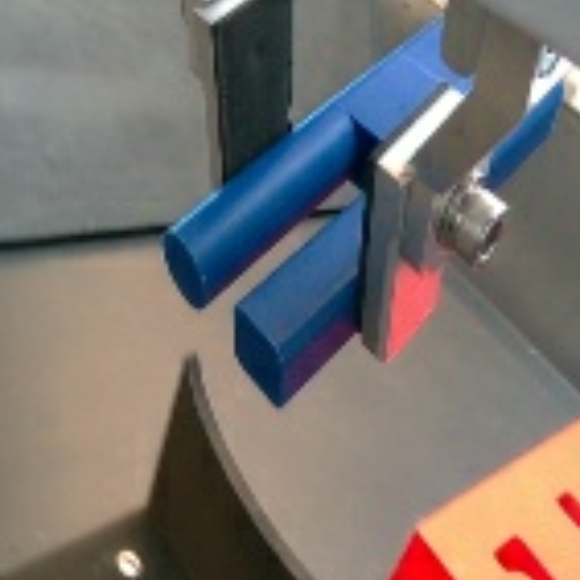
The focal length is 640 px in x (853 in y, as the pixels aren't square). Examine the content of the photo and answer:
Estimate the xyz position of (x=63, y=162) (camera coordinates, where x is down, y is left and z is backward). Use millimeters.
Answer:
(-60, 145, -416)

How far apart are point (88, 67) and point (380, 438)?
26.8 centimetres

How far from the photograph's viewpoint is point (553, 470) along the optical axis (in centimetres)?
36.6

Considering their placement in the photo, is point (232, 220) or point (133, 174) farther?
point (133, 174)

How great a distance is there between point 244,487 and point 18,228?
218 mm

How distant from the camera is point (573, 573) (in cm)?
31.0

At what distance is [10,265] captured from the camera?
381 mm

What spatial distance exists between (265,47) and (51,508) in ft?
0.682

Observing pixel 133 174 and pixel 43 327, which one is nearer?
pixel 43 327

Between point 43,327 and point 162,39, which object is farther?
point 162,39

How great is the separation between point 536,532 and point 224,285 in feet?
0.815

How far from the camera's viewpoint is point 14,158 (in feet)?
1.290

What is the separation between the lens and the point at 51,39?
422 millimetres

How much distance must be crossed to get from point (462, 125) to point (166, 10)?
42.6cm

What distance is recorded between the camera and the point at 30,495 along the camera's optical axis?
28.2cm

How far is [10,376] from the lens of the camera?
0.323 m

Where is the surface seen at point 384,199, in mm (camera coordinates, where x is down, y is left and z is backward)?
(-12, -17, -114)

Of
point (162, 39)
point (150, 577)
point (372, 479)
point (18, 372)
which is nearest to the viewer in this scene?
point (150, 577)

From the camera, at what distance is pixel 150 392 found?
0.355m

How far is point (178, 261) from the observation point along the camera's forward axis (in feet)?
0.448

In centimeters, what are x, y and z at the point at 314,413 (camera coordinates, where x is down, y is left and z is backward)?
(5.9, -1.6, -40.1)

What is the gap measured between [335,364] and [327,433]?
63 mm

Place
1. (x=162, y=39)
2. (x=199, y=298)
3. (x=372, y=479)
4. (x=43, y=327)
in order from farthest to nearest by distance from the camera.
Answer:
1. (x=162, y=39)
2. (x=372, y=479)
3. (x=43, y=327)
4. (x=199, y=298)
